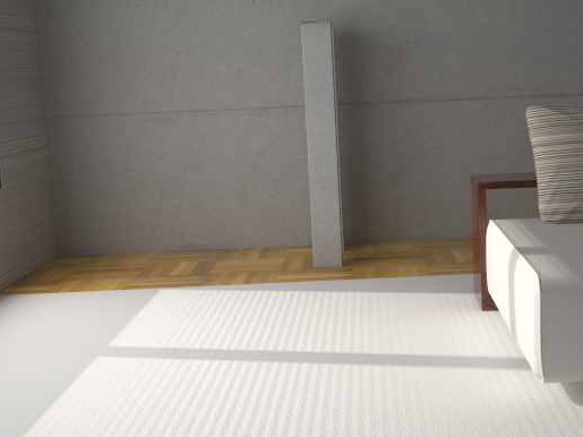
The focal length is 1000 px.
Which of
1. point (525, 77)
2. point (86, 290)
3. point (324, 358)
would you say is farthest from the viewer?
point (525, 77)

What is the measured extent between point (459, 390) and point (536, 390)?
0.32 metres

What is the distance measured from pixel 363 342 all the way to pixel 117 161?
3.56 m

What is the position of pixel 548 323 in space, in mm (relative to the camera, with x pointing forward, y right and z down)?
(3833, 1000, 409)

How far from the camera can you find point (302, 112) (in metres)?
7.77

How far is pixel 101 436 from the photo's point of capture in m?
3.93

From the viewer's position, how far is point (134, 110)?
7860 millimetres

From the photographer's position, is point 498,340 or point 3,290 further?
point 3,290

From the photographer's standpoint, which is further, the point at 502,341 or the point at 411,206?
the point at 411,206

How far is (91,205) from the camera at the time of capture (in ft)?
26.2

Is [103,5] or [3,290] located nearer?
[3,290]

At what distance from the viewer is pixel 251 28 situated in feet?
25.3

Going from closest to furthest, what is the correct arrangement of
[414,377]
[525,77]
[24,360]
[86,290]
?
[414,377] → [24,360] → [86,290] → [525,77]

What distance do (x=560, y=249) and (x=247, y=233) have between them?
3.90 metres

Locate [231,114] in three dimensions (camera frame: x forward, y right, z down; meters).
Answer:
(7.81, -0.46, -0.80)

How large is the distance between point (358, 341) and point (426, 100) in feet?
10.3

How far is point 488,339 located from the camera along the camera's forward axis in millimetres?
4899

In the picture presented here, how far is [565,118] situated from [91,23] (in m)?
4.04

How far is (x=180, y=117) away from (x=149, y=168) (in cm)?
47

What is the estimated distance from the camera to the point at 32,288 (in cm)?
688

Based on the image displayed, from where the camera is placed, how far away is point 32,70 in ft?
25.0

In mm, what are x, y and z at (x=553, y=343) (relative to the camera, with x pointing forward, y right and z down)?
(3845, 1021, 490)

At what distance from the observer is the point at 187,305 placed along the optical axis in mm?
6076
